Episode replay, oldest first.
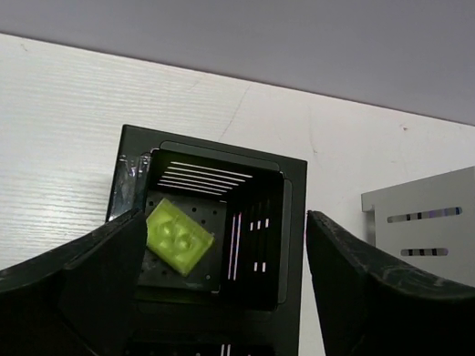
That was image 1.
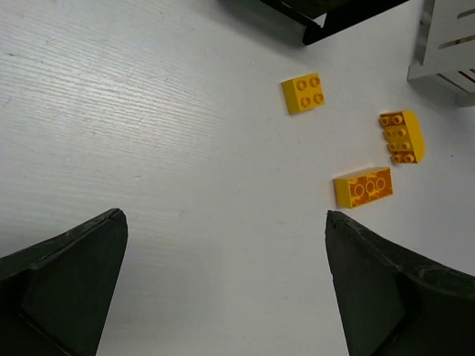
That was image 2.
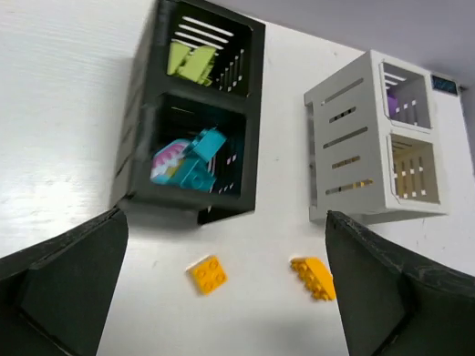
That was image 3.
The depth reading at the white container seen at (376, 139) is 39.5 centimeters.
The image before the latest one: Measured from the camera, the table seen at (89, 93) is 27.4 centimeters away.
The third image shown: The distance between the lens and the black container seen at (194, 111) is 32.2 centimeters.
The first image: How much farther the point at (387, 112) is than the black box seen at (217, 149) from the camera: 22.4 centimeters.
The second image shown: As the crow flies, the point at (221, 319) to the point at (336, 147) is 21.2 centimeters.
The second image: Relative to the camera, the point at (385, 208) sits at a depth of 42.4 centimeters.
